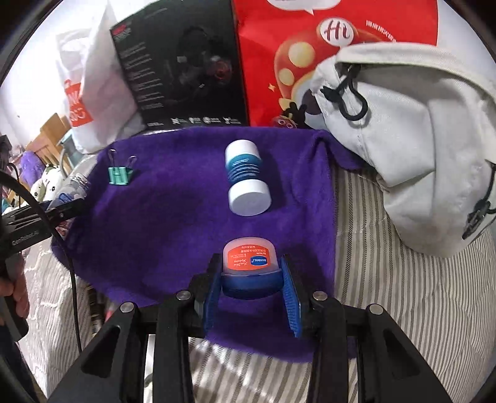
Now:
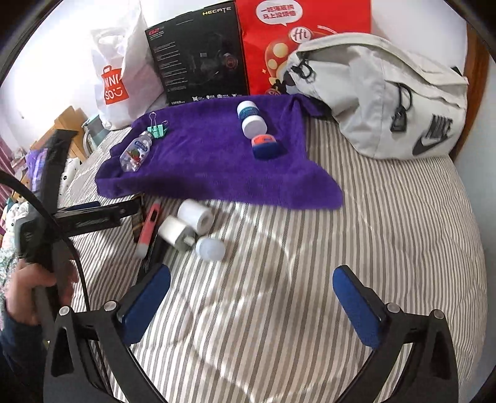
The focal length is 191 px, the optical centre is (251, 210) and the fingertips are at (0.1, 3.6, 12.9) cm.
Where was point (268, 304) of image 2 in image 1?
out of view
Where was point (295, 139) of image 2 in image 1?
[318, 228]
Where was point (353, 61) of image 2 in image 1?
[442, 105]
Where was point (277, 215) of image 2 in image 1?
[272, 371]
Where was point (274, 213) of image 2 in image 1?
[268, 367]
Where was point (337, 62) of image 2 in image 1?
[406, 95]
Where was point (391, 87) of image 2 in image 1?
[487, 170]
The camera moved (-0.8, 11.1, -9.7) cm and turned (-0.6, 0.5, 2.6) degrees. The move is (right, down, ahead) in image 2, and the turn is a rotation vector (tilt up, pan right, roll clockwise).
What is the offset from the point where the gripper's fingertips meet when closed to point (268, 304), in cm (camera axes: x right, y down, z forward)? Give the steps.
In image 1: out of view, so can't triangulate
Depth by eye ≈ 15.7 cm
Right of the camera ≈ 1.5 cm
Down from the camera ≈ 8.5 cm
Offset = (right, down, depth) − fingertips = (1.5, 8.5, 15.7) − (0.1, 3.6, 12.9) = (1.4, 4.9, 2.8) cm
Between the fingers? no
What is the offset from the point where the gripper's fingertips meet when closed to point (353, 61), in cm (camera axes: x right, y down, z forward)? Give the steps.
In image 1: (442, 105)
Lens distortion: too large to triangulate
Depth by eye ≈ 15.6 cm
Right of the camera ≈ 12.5 cm
Down from the camera ≈ -18.5 cm
Offset = (right, down, depth) − fingertips = (12.5, -18.5, 15.6) − (0.1, 3.6, 12.9) = (12.4, -22.1, 2.7) cm
Between the fingers? no
